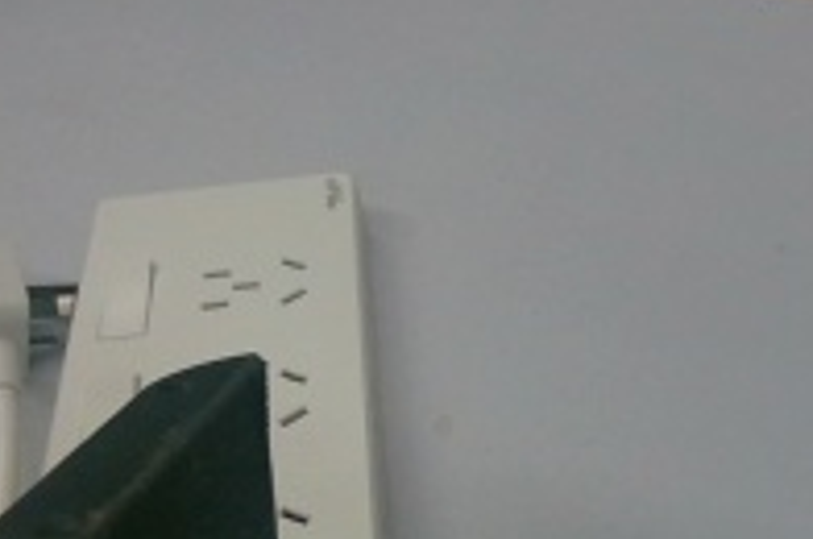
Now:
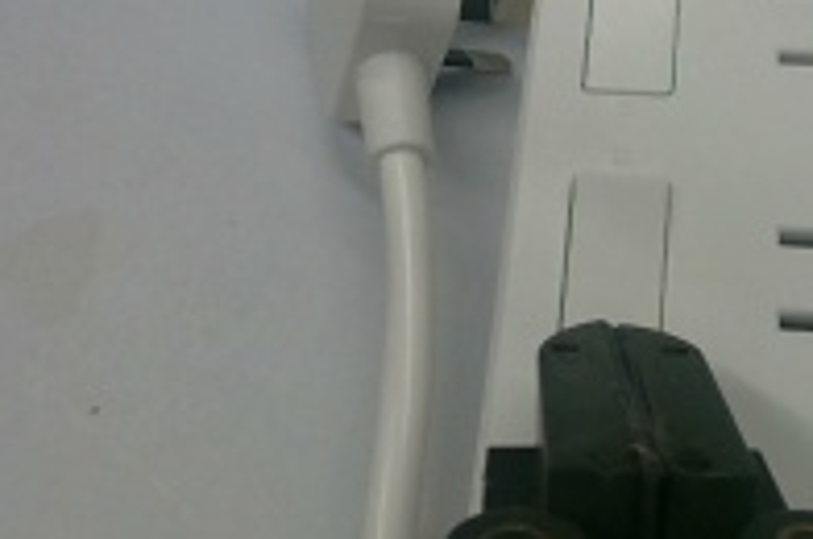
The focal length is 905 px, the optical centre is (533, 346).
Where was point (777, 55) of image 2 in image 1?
[201, 306]
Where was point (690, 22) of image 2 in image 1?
[156, 298]
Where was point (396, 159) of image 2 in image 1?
out of view
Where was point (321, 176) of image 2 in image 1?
out of view
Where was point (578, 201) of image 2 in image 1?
[90, 393]
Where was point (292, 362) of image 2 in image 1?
out of view
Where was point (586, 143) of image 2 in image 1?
[97, 365]
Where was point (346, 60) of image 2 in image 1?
out of view
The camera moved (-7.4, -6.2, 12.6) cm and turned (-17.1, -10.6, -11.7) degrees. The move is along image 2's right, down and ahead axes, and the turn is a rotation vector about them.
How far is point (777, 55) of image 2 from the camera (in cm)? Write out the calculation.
In image 1: (201, 306)
Lens distortion: small
Without the rotation = (201, 306) rotated by (17.1, 10.6, 11.7) degrees = (408, -19)
Parallax in x = 408 − 777 = -369 px
Pixels from centre = 408 − 533 = -125 px
Depth = (focal length × move right − pixels from centre × move ahead) / parallax = (905 × (-7.4) − (-125) × 12.6) / (-369) = (-6697 − (-1575)) / (-369) = -5122 / (-369) = 13.9 cm
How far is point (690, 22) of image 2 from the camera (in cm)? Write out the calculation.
In image 1: (156, 298)
Lens distortion: small
Without the rotation = (156, 298) rotated by (17.1, 10.6, 11.7) degrees = (366, -36)
Parallax in x = 366 − 690 = -324 px
Pixels from centre = 366 − 533 = -167 px
Depth = (focal length × move right − pixels from centre × move ahead) / parallax = (905 × (-7.4) − (-167) × 12.6) / (-324) = (-6697 − (-2104.2)) / (-324) = -4592.8 / (-324) = 14.2 cm
